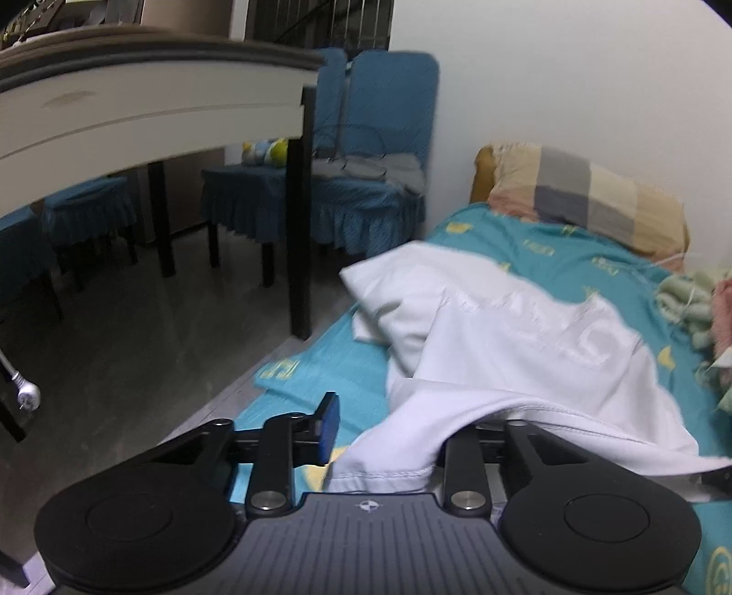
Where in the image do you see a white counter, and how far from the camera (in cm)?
[137, 105], 32.9 cm

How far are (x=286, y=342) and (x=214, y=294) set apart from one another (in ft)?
1.525

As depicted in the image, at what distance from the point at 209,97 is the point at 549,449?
2.030 ft

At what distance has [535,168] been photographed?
35.89 inches

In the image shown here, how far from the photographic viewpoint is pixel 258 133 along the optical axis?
569 millimetres

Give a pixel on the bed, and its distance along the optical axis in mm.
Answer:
[572, 256], 697 mm

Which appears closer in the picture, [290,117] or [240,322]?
[290,117]

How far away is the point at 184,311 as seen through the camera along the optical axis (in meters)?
1.166

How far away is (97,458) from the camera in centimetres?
59.4

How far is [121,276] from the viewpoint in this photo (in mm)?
1391

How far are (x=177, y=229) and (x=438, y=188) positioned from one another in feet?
4.285

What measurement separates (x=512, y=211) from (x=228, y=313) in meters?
1.006

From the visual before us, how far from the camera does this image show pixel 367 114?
1196 millimetres

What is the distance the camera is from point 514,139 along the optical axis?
1053mm

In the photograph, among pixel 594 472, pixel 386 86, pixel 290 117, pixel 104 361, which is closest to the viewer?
pixel 594 472

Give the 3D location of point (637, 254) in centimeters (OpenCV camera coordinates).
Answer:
(79.2, -19.2, 76.3)

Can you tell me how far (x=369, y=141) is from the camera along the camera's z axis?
1.240 m

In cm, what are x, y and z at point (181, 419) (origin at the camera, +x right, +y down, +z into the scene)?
(-48.0, 25.6, 75.4)

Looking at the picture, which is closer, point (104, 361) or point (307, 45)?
point (104, 361)
